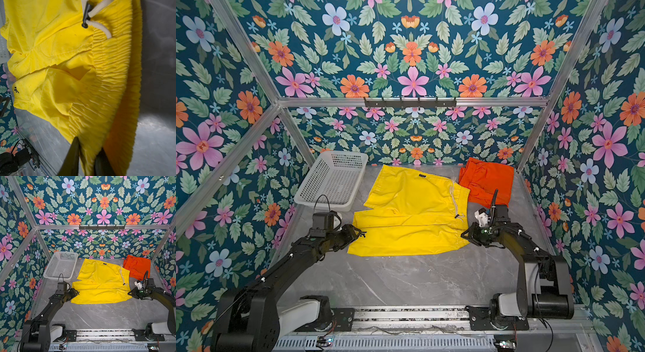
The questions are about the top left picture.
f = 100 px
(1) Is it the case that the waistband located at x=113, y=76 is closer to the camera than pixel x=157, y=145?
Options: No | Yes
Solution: Yes
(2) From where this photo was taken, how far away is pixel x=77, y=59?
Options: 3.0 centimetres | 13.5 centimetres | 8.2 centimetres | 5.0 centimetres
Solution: 13.5 centimetres
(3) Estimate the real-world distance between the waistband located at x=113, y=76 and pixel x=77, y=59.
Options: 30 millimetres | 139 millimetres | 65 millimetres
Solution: 65 millimetres
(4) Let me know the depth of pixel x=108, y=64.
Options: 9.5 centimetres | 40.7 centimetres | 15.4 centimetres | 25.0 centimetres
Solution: 9.5 centimetres
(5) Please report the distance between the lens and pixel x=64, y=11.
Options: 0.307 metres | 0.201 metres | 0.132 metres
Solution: 0.132 metres
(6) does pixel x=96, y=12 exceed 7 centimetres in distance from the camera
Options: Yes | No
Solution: Yes
